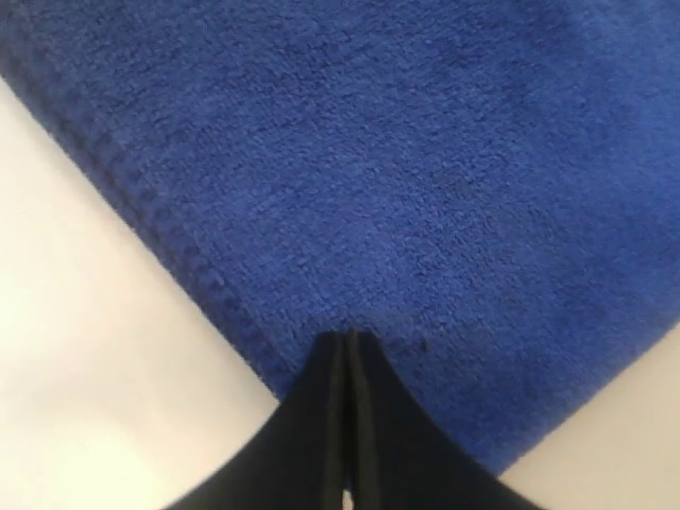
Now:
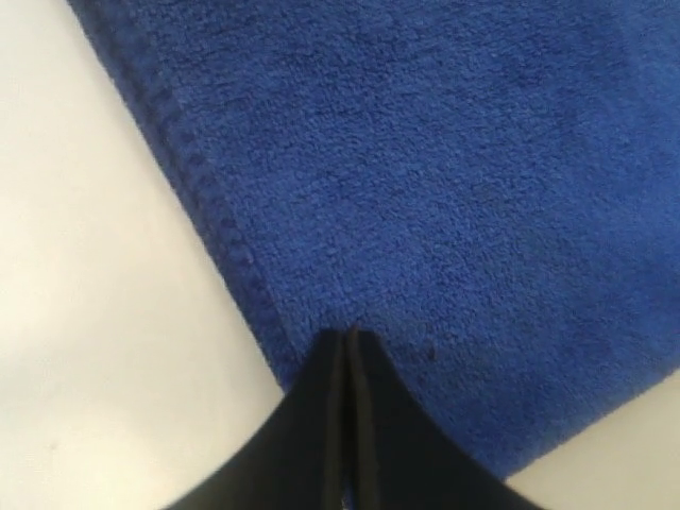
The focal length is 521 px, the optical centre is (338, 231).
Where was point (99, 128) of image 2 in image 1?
[38, 180]
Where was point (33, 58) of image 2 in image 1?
out of view
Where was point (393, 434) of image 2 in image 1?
on the gripper
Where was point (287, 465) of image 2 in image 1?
on the gripper
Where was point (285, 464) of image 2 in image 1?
on the gripper
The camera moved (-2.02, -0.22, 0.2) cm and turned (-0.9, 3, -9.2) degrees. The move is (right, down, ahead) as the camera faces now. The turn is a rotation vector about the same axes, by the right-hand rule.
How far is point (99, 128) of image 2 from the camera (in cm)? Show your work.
Match in image 1: (38, 180)
Lens distortion: small
Corrected for the turn = (38, 180) rotated by (0.9, -3, 9.2) degrees = (13, 119)
Disparity in x = 13 - 99 = -86 px
Pixels from centre = 13 - 338 = -325 px
Depth = (focal length * move right - pixels from centre * move ahead) / disparity = (521 * (-2.02) - (-325) * 0.2) / (-86) = (-1052.42 - (-65)) / (-86) = -987.42 / (-86) = 11.5 cm
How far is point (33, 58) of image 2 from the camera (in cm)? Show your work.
Match in image 1: out of view, so can't triangulate
Estimated depth: about 11.2 cm
